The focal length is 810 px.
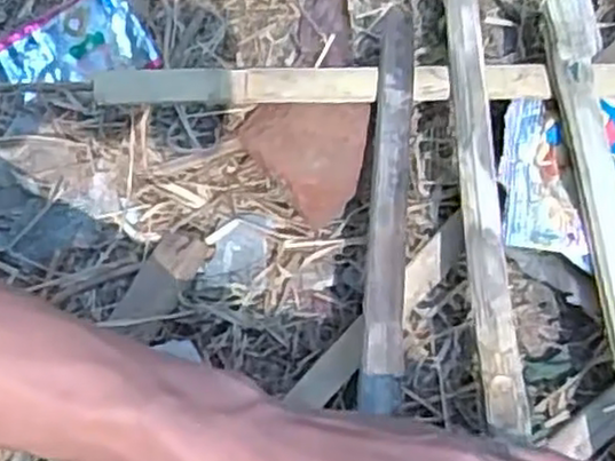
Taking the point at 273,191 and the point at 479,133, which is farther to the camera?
the point at 273,191

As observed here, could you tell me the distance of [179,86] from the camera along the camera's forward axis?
0.457 metres

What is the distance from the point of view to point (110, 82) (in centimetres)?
46.2

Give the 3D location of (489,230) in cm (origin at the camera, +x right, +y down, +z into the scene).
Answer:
(9.1, -0.1, 41.5)

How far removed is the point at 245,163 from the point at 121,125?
0.082m

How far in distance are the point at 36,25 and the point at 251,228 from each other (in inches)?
7.96

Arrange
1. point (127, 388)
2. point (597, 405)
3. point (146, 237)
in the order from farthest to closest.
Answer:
1. point (146, 237)
2. point (597, 405)
3. point (127, 388)

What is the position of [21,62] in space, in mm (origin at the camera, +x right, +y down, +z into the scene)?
(-189, -111, 517)

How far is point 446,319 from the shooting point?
1.493 feet

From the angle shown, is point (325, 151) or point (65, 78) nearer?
point (325, 151)

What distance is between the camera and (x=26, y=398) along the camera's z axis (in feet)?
0.958

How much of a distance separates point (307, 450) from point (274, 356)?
135 millimetres

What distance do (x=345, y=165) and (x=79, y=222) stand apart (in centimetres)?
16.3

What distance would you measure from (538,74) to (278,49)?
0.552ft

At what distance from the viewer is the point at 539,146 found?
1.494ft

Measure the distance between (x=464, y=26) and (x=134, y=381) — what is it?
29.2 centimetres

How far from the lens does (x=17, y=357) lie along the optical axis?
292mm

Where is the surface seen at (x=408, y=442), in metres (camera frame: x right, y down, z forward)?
(0.039, 0.082, 0.325)

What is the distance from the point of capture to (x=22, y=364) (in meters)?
0.292

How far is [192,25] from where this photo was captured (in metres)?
0.537

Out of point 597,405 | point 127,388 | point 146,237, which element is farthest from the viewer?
point 146,237

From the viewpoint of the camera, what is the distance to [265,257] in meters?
0.474
